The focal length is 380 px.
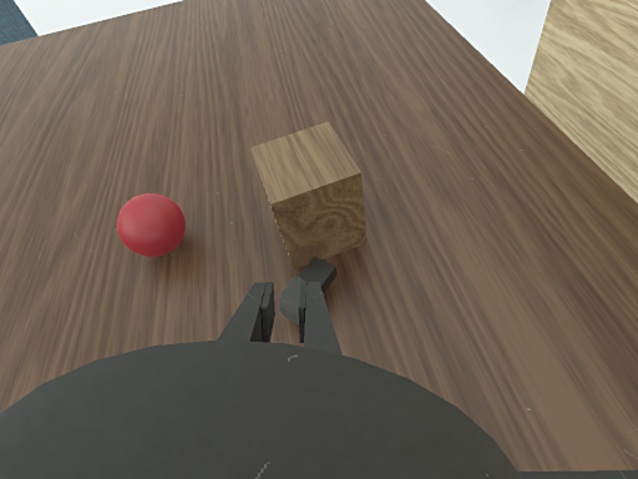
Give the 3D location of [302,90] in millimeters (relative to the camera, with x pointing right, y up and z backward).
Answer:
(-15, 137, -353)

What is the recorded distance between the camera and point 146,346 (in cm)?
21.3

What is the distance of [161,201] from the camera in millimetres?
233

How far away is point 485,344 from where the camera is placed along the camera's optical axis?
0.607ft

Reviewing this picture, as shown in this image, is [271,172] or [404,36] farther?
[404,36]

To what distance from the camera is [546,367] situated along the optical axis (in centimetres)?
17.5

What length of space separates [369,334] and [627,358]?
0.115 m

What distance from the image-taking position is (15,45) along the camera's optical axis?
542mm

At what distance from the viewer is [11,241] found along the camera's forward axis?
28.4 centimetres

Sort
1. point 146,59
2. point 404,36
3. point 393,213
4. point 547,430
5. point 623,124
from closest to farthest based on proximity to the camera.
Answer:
1. point 547,430
2. point 393,213
3. point 404,36
4. point 146,59
5. point 623,124

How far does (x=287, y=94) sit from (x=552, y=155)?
0.223 meters

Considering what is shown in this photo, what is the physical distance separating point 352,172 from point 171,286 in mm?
131

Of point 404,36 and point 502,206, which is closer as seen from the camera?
point 502,206

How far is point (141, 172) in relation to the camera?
31.2cm

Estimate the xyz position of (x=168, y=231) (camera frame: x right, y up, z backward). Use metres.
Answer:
(-0.090, 0.005, -0.231)

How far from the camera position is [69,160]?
0.340 meters

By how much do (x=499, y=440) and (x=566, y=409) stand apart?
1.28 inches
